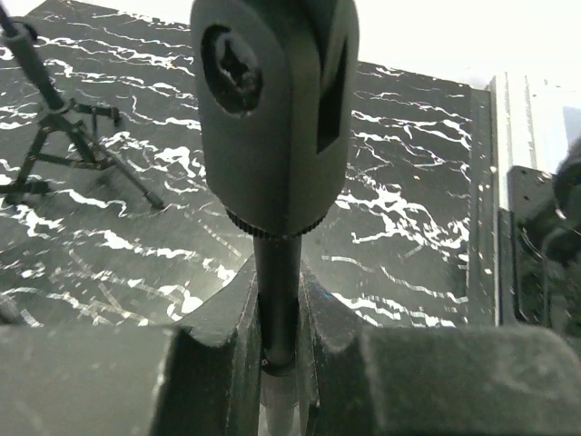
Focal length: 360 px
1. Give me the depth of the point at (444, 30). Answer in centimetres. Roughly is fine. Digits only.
50
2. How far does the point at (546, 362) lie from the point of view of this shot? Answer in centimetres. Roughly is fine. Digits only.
3
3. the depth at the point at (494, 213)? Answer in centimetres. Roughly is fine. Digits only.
42
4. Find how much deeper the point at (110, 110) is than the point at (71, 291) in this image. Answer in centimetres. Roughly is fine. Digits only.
10
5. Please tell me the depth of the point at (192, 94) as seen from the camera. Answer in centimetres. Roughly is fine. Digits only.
48
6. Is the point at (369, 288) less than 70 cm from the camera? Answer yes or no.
Yes
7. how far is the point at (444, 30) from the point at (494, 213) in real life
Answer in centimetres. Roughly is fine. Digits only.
28
